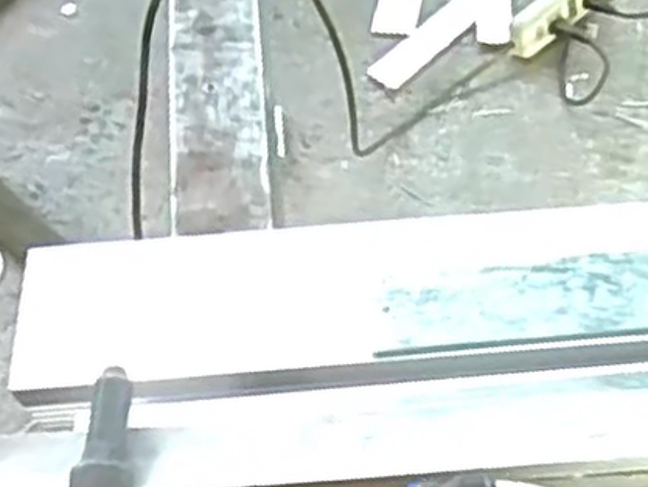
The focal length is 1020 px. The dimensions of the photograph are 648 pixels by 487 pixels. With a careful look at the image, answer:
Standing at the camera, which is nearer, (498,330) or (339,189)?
(498,330)

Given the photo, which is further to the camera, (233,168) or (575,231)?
(233,168)

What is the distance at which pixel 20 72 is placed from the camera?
1563mm

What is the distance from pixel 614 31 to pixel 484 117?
24.3 cm

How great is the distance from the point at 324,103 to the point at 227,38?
55.5 cm

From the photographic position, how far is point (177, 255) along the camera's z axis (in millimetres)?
644

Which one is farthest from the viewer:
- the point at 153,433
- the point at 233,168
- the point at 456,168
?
the point at 456,168

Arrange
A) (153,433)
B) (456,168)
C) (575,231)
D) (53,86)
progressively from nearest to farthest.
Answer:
(153,433)
(575,231)
(456,168)
(53,86)

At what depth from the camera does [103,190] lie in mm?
1413

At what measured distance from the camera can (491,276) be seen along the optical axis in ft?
2.062

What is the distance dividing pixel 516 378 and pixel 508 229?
114 millimetres

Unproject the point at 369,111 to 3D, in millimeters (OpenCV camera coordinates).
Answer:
(65, -181, 1440)

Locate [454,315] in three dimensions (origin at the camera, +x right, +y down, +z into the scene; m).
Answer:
(0.079, 0.043, 0.610)

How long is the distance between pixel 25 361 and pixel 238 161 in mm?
275

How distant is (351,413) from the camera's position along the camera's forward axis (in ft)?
1.906

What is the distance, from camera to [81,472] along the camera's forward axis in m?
0.536

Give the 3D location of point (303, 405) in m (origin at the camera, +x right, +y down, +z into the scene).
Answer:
(-0.011, 0.093, 0.586)

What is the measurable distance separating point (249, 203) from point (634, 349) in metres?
0.346

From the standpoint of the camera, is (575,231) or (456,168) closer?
(575,231)

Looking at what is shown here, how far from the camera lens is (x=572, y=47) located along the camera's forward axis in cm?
142.8

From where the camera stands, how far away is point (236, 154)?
83.8cm

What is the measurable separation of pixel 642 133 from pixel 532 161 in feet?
0.522

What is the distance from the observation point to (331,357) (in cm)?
60.1
